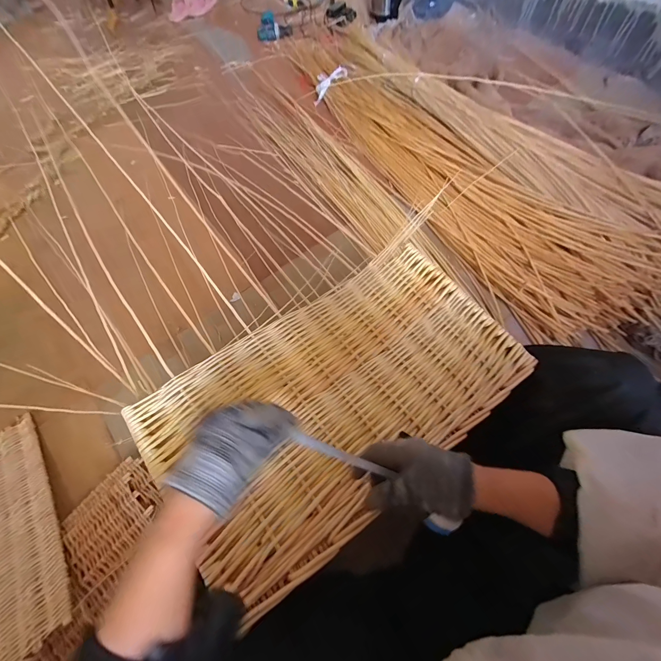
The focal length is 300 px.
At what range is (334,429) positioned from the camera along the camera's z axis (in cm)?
44.3

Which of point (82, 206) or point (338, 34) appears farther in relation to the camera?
point (338, 34)

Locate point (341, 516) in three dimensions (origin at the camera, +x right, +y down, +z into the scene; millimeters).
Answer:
(15, 238, 389)

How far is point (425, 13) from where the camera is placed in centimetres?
129.5

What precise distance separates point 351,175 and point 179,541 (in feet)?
3.732

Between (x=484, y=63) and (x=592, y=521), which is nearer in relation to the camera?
(x=592, y=521)

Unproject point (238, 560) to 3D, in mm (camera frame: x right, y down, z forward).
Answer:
(-110, 274, 361)

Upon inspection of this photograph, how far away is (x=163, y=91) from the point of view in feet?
4.489

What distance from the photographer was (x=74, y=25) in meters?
1.552

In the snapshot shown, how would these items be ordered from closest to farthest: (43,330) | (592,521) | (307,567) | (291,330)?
(592,521) < (307,567) < (291,330) < (43,330)

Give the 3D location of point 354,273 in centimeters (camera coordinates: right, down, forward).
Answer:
(4.6, -10.9, 57.6)

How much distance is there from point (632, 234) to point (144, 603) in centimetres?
114.1

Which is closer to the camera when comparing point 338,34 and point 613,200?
point 613,200

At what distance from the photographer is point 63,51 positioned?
146.2cm

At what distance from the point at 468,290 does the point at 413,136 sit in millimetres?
586

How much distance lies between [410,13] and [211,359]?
1.669 metres

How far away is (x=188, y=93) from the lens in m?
1.373

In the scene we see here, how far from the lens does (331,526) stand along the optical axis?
38.4 cm

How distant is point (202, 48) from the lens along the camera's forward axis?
1.393 metres

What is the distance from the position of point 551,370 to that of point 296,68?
4.865 feet

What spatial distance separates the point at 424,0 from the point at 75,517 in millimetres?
2085

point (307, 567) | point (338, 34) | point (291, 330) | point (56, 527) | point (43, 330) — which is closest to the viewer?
point (307, 567)

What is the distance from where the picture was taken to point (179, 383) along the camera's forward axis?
0.460 m
